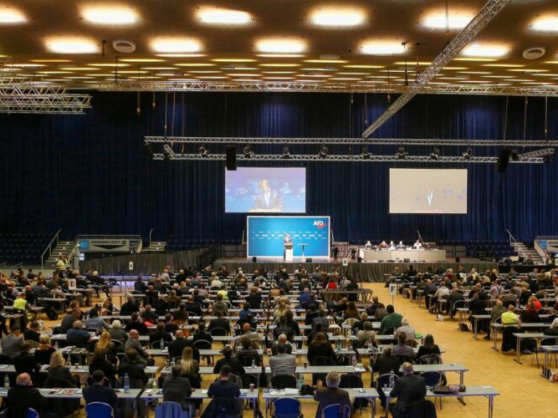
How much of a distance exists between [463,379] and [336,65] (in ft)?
34.1

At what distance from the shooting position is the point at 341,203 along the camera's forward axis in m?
34.5

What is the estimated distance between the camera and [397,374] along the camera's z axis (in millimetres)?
8957

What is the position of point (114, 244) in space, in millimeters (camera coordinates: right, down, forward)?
(-8789, 1896, 33073)

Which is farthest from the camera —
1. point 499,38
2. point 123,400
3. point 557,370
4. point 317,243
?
point 317,243

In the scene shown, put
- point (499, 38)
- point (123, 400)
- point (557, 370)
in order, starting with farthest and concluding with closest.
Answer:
point (499, 38)
point (557, 370)
point (123, 400)

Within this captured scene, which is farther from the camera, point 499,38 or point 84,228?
point 84,228

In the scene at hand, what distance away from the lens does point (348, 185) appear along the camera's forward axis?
34.6 metres

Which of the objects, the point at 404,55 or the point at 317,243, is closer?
the point at 404,55

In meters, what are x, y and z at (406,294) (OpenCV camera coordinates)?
(4.78, 3.22, 23.15)

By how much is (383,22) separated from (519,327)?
7284 millimetres

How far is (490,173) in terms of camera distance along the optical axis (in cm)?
3480

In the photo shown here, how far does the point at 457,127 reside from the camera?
34792 millimetres

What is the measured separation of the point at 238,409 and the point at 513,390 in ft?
18.0

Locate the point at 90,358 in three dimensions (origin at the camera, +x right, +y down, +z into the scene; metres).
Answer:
(-2.92, 2.32, 9.63)

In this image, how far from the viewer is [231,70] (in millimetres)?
19972

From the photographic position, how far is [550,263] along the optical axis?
2783 cm

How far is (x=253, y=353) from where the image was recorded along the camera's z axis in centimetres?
994

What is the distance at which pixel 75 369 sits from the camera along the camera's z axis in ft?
29.5

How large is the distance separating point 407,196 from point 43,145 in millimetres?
20232

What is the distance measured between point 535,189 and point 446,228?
5.67 metres

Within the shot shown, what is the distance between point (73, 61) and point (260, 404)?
12.1 meters

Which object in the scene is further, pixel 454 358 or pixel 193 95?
pixel 193 95
